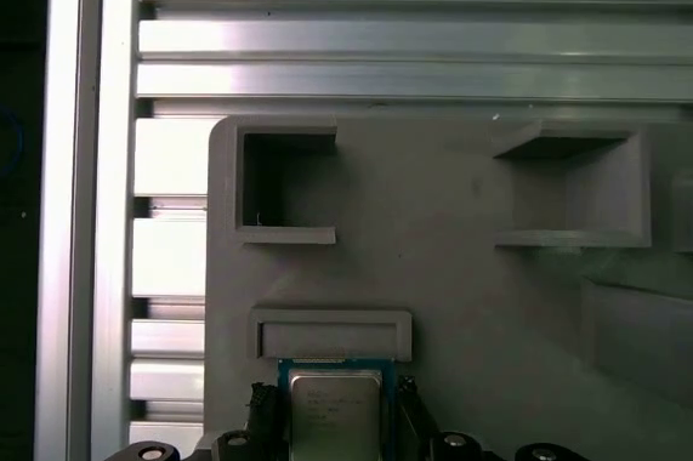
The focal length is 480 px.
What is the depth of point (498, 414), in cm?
17.8
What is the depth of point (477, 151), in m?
0.181
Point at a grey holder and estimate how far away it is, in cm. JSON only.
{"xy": [581, 191], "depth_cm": 16.7}
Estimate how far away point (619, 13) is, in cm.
19.1
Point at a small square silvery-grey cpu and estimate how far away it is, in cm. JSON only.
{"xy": [336, 403], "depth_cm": 14.5}
